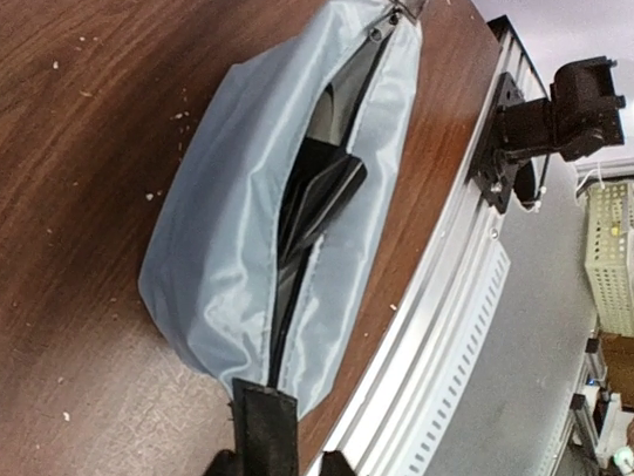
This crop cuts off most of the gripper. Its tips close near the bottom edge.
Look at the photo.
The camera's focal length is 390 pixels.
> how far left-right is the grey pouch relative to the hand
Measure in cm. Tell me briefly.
From here, 0.8 cm left.
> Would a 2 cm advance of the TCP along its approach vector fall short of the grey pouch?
yes
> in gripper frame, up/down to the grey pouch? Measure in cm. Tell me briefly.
Nudge it 3.5 cm up.
